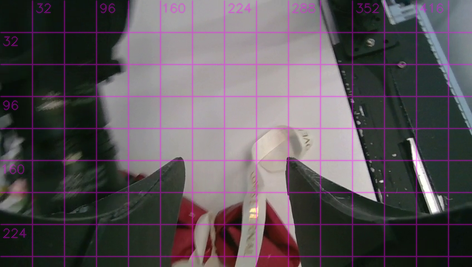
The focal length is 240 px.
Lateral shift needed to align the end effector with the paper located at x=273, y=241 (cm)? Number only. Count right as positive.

4.5

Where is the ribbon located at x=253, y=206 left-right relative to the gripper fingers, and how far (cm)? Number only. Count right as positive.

1.9

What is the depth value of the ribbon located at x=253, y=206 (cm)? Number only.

25.9

